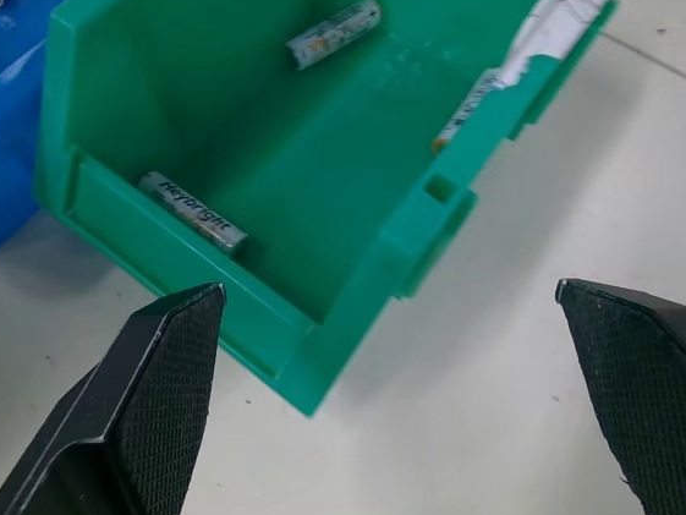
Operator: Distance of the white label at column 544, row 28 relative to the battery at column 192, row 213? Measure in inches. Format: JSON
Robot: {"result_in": 5.6}
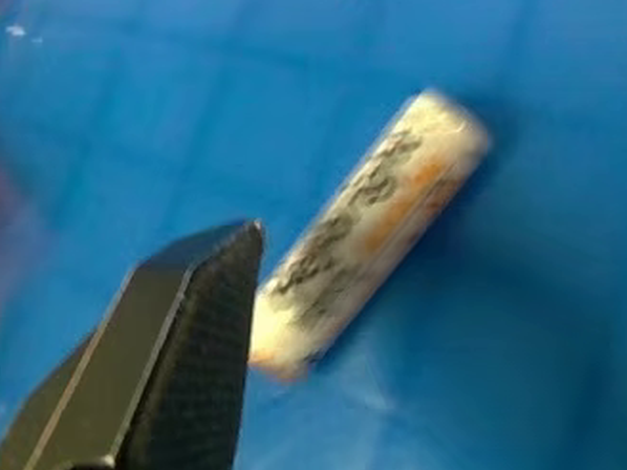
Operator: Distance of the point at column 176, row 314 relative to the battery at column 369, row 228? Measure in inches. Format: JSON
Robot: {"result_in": 1.8}
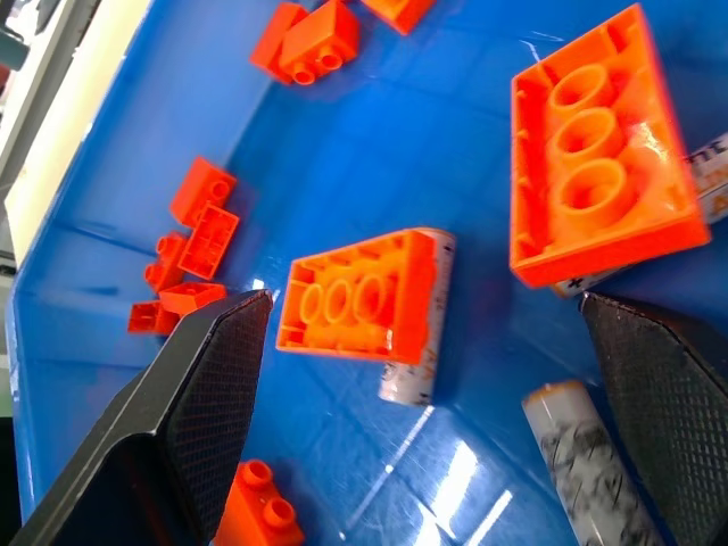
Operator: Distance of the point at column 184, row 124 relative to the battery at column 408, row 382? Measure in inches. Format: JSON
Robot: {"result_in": 7.9}
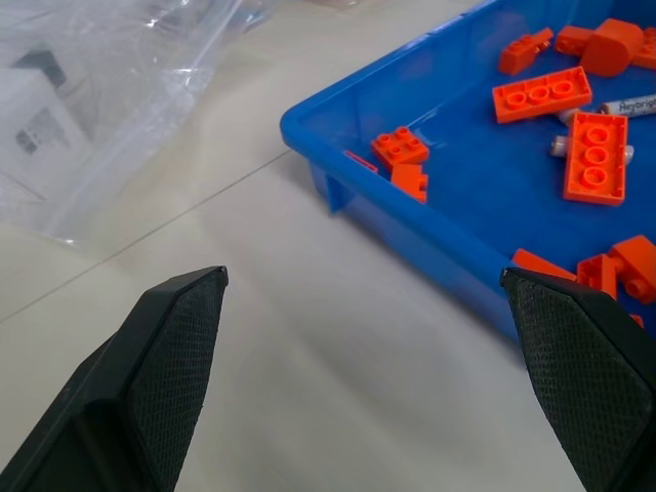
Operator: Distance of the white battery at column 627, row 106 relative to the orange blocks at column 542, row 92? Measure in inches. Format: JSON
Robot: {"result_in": 2.2}
